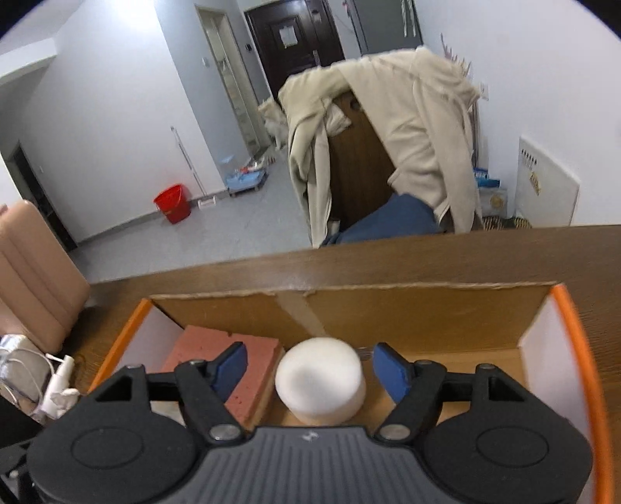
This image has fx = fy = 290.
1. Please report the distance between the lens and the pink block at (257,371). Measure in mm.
Approximately 194 mm
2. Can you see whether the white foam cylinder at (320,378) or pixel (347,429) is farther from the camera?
The white foam cylinder at (320,378)
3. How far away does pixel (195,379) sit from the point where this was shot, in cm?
Approximately 8 cm
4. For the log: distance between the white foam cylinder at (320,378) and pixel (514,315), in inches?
Approximately 6 in
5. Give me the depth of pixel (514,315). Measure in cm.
Approximately 16 cm
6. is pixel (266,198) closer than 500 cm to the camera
Yes
